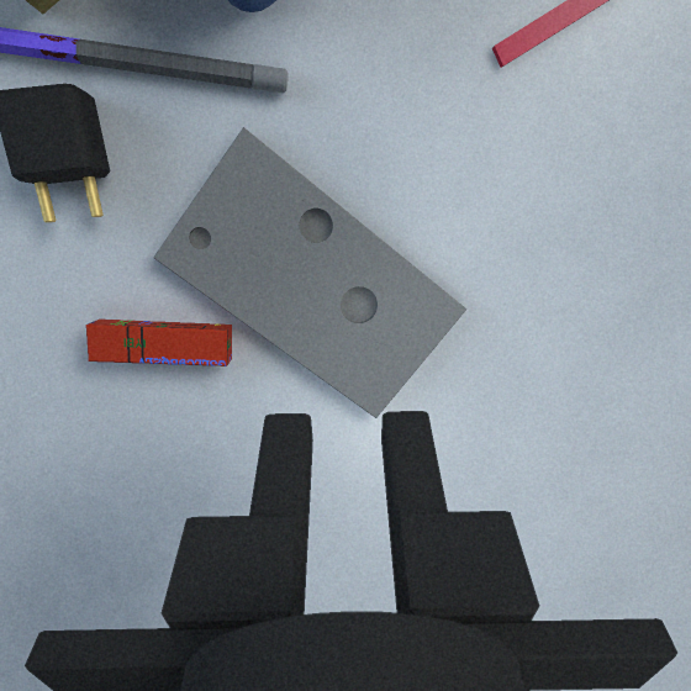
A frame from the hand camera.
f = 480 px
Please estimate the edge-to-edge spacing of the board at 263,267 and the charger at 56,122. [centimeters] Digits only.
2.5
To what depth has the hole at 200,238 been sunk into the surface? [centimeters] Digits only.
0.3
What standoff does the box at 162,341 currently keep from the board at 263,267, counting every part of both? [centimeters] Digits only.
0.5
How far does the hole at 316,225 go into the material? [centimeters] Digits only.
0.4
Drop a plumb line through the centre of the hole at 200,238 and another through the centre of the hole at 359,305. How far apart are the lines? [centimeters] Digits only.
7.3
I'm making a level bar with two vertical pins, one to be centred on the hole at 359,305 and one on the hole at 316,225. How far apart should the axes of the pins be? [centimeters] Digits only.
3.9
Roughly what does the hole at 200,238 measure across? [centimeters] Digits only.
0.9
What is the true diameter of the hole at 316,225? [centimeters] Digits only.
1.4
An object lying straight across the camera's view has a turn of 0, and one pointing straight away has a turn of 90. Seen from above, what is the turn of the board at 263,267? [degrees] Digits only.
38
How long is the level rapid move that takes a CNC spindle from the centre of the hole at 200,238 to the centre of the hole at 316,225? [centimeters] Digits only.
4.9
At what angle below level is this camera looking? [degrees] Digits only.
76
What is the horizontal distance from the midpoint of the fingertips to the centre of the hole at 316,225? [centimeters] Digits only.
5.4
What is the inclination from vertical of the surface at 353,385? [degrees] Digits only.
90
